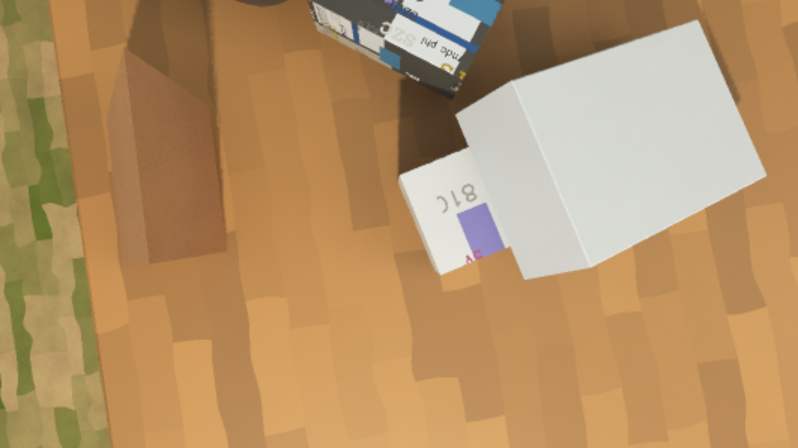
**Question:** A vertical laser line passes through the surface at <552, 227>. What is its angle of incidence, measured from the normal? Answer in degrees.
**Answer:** around 63 deg

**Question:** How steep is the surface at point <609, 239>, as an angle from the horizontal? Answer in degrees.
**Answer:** around 27 deg

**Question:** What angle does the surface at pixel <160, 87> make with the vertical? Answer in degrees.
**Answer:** around 0 deg

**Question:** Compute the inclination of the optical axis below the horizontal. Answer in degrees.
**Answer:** around 89 deg

